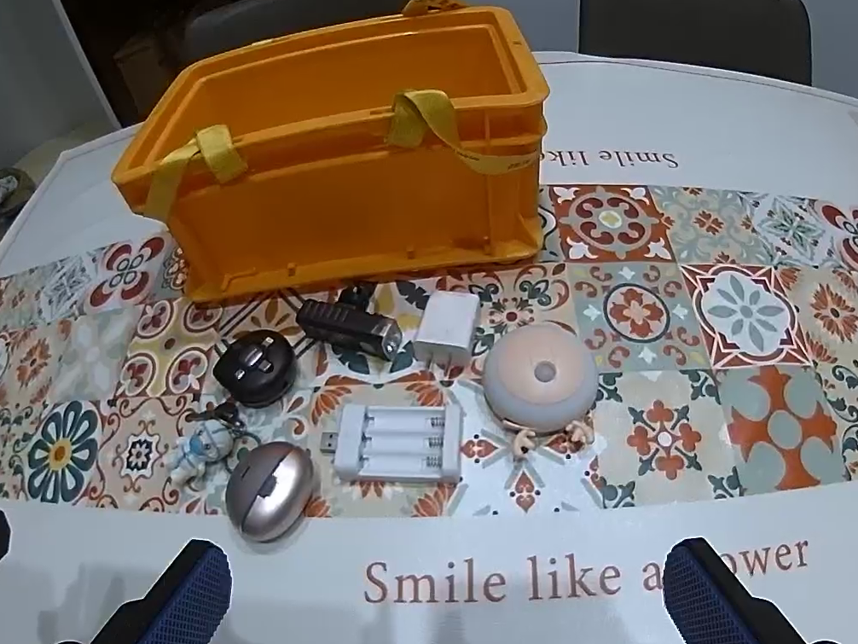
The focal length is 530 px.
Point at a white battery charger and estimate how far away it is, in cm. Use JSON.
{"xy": [401, 442], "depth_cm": 32.4}
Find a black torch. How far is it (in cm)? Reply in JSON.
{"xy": [350, 325], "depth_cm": 34.6}
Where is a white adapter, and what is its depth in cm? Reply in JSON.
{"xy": [448, 329], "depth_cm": 34.3}
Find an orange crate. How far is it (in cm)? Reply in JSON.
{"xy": [345, 184], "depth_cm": 32.0}
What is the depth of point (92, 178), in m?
0.574
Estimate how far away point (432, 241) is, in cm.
38.5
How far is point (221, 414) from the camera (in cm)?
35.0
